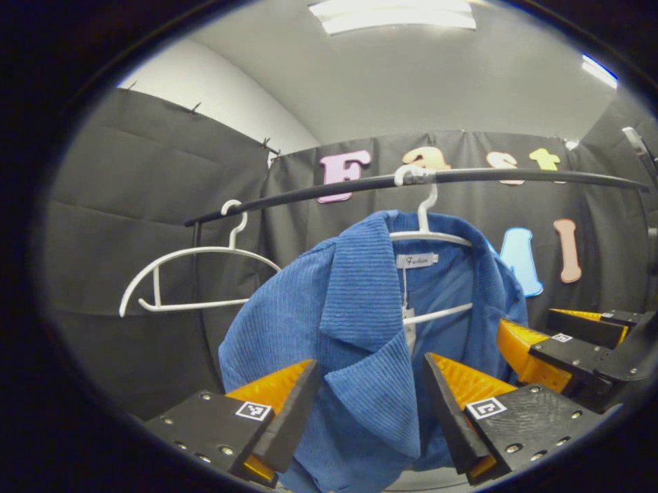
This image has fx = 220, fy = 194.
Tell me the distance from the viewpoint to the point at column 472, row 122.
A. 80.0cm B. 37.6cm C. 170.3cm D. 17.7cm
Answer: C.
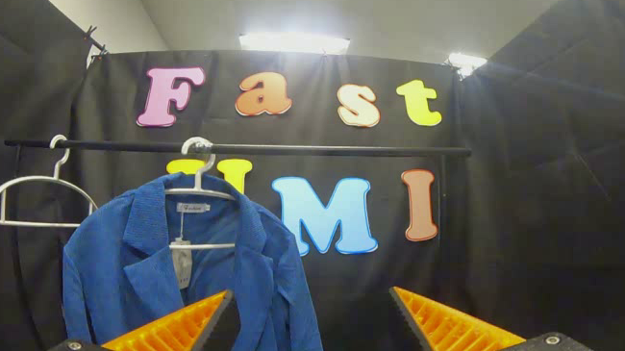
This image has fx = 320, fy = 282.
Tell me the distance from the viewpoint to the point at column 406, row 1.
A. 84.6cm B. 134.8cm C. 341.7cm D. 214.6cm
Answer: D.
